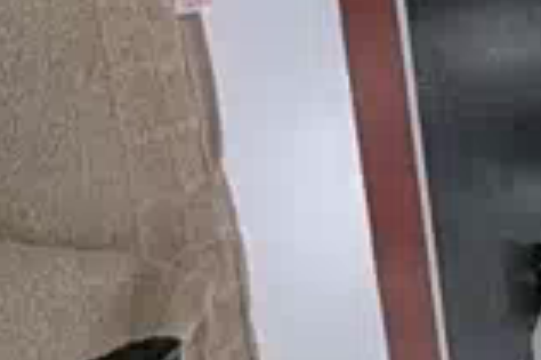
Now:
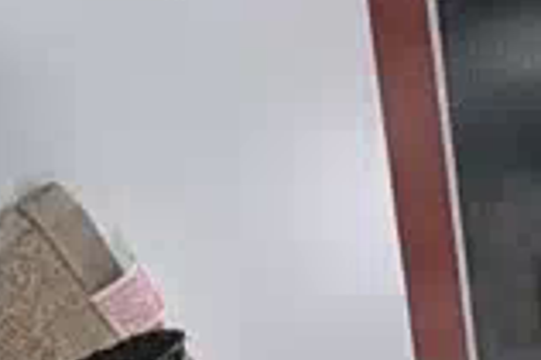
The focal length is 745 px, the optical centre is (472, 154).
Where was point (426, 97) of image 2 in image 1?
[394, 83]
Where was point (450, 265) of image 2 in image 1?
[419, 249]
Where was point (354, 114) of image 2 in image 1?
[323, 73]
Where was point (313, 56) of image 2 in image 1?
[284, 16]
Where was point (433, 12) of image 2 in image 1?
out of view
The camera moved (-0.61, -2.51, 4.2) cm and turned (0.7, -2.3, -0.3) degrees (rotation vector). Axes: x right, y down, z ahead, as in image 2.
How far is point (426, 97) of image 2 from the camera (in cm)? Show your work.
Match in image 1: (394, 83)
Lens distortion: small
Corrected for the turn = (394, 83) rotated by (-0.7, 2.3, 0.3) degrees = (425, 92)
Disparity in y = 92 − 97 = -5 px, too small to triangulate
Depth ≈ 297.8 cm
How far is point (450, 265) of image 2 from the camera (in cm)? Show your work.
Match in image 1: (419, 249)
Lens distortion: small
Corrected for the turn = (419, 249) rotated by (-0.7, 2.3, 0.3) degrees = (448, 258)
Disparity in y = 258 − 265 = -7 px, too small to triangulate
Depth ≈ 317.6 cm
